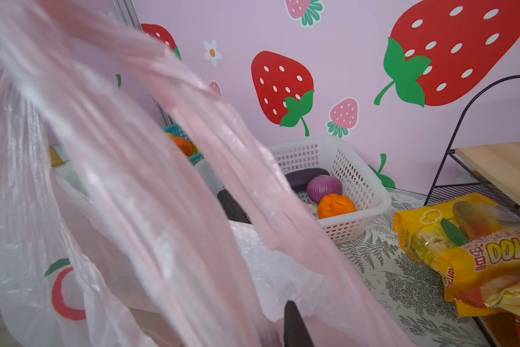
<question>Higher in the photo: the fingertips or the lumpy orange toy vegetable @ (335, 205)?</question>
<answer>The lumpy orange toy vegetable @ (335, 205)</answer>
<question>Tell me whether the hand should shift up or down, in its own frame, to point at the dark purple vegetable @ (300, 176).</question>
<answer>Down</answer>
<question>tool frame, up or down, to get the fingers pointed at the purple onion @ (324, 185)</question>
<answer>Down</answer>
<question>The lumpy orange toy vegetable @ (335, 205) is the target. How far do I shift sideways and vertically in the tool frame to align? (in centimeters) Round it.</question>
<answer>13cm right; 12cm down</answer>
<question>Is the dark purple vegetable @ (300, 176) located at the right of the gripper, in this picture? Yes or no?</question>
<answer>Yes</answer>
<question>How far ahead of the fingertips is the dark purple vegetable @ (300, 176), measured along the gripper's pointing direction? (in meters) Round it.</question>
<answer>0.41m</answer>
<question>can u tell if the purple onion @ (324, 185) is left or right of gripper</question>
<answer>Right</answer>
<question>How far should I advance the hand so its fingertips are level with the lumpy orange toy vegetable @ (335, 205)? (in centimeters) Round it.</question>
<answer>29cm</answer>
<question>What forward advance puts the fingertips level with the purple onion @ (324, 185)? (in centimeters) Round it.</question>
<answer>35cm</answer>
